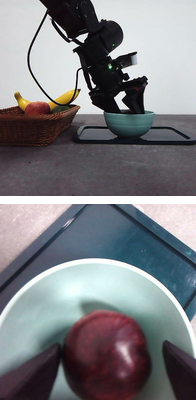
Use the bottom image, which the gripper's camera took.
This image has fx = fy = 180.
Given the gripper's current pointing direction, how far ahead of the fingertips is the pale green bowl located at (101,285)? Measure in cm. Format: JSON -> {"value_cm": 3.5}
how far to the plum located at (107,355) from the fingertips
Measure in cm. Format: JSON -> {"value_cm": 2.1}
